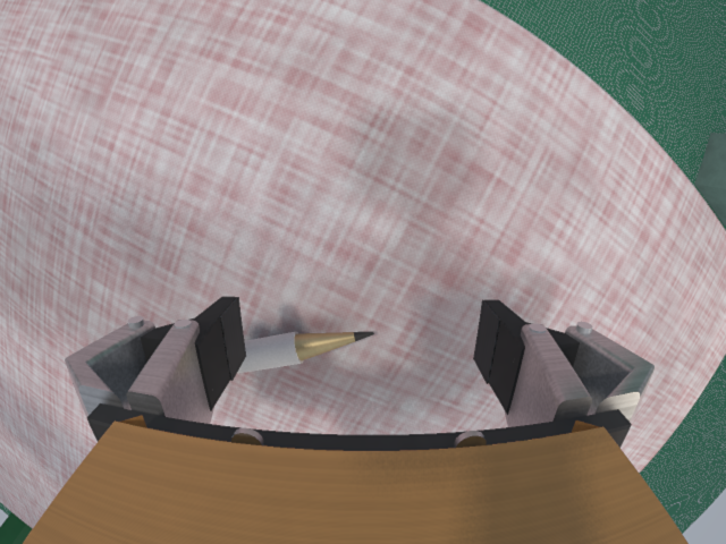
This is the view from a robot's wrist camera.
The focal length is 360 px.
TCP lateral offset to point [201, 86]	Left: 6.7 centimeters.
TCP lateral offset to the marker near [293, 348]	Left: 2.8 centimeters.
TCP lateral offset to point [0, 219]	Left: 22.5 centimeters.
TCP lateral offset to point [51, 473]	Left: 28.7 centimeters.
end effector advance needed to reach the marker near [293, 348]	2.8 centimeters.
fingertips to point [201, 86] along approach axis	4.3 centimeters.
